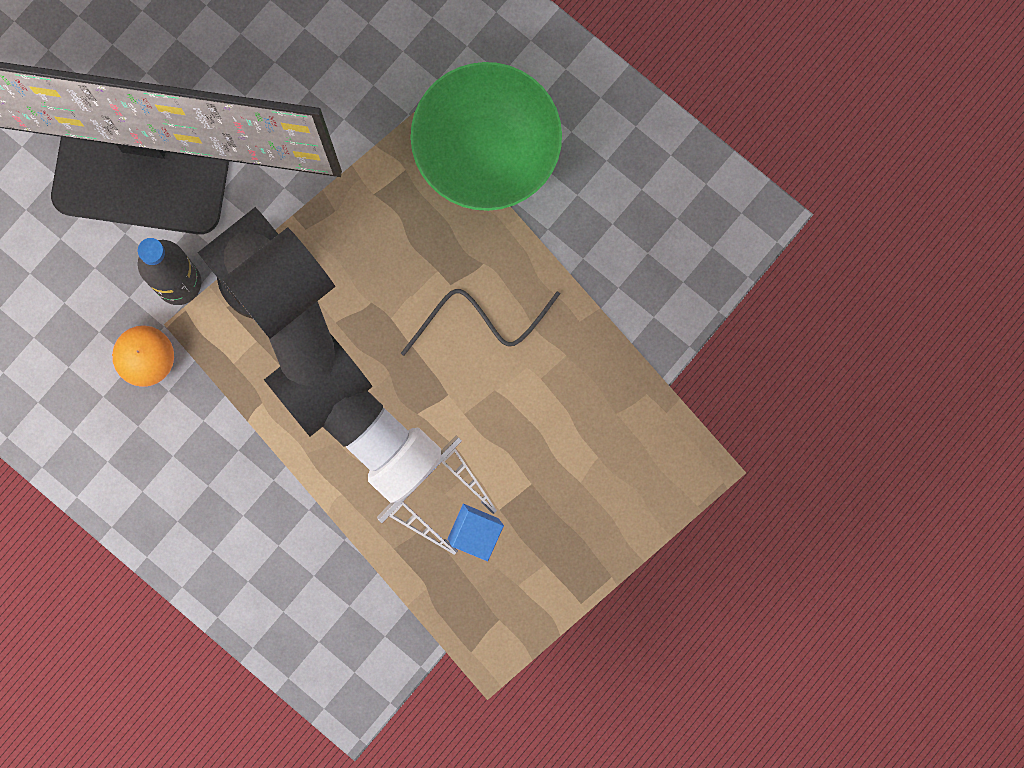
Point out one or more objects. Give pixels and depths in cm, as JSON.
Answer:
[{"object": "monitor", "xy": [156, 144], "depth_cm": 282.8}]

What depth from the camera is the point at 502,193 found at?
294.7 centimetres

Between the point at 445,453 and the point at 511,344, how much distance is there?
399 millimetres

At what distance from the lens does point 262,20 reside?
117.89 inches

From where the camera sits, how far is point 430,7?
9.832ft

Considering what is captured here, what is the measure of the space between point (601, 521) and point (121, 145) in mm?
768

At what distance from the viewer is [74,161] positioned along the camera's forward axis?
2.96 meters

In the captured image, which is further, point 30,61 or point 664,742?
point 664,742

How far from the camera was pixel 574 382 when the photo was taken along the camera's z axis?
293.6cm

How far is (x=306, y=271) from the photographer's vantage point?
2401mm

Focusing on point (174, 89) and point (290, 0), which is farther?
point (290, 0)

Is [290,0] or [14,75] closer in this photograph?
[14,75]

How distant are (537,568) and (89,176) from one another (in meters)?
0.77

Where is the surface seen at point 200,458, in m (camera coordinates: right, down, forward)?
(-0.398, 0.095, 2.925)

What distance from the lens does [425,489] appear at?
2.92m

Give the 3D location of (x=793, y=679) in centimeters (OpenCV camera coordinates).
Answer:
(42.9, 45.0, 349.0)

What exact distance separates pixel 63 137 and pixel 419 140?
464 millimetres

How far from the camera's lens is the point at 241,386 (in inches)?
115.54
